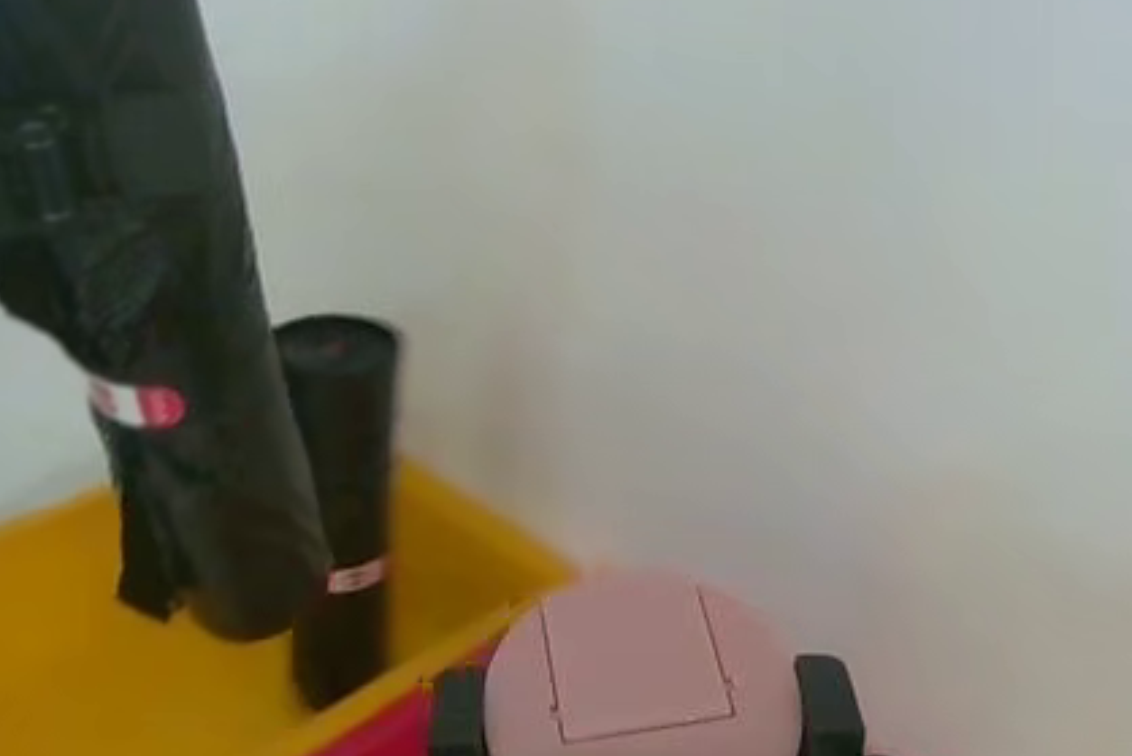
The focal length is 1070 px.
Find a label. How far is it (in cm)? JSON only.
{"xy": [128, 405], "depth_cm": 23.1}
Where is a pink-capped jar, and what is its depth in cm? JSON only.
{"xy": [640, 695], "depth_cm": 16.3}
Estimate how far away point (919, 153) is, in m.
0.29
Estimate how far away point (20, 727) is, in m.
0.42
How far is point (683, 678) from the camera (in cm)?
16.4
